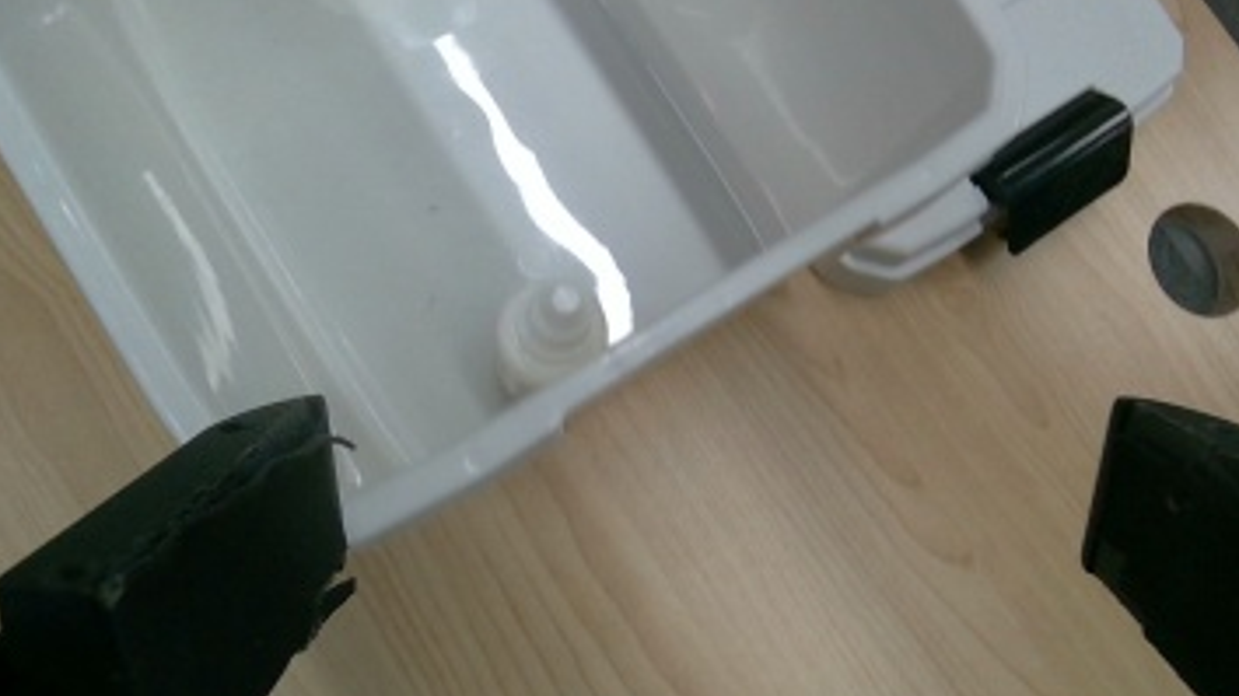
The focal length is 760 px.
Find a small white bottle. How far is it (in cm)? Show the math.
Pixel: (551, 327)
Opposite edges: (500, 355), (597, 306)
Apparent size = √((597 − 500)² + (355 − 306)²) = 109 px
Actual size ≈ 3.7 cm
Depth = focal length × actual size ÷ apparent size = 760 × 3.7 ÷ 109 = 25.8 cm
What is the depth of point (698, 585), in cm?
25.3
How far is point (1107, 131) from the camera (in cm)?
27.2
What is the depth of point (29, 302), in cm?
23.8
